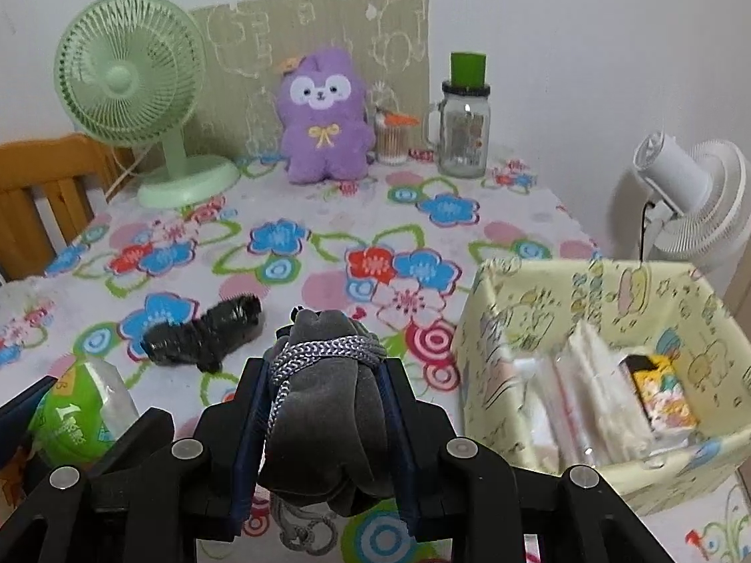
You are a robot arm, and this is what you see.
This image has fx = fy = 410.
Q: Estimate the purple plush toy's real width, not how big it looks in the image.
[A] 26.8 cm
[B] 12.7 cm
A: B
Q: What is the distance between the camera and the dark grey drawstring pouch?
[A] 9.1 cm
[B] 43.0 cm
[C] 19.8 cm
[D] 93.3 cm
A: A
Q: Please tell me the depth of the green desk fan as seen from the camera.
[A] 40.9 cm
[B] 21.1 cm
A: A
